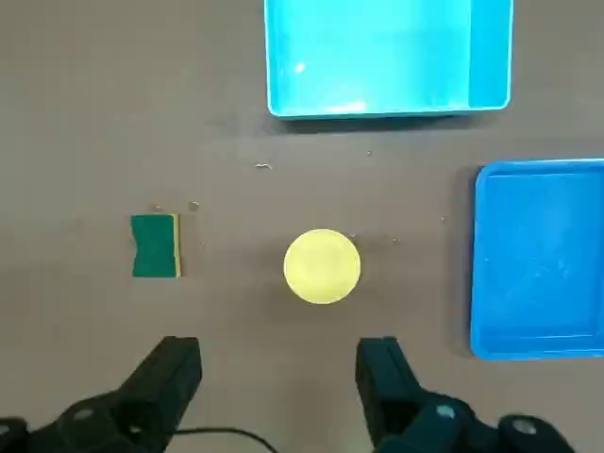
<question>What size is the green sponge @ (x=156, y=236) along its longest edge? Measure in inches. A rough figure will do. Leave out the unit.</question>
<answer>4</answer>
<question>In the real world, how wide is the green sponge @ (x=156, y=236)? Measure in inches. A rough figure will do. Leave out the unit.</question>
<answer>3</answer>
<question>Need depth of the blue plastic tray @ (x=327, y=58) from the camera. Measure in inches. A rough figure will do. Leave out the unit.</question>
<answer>22</answer>
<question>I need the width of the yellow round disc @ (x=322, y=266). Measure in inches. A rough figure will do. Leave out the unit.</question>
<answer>5</answer>
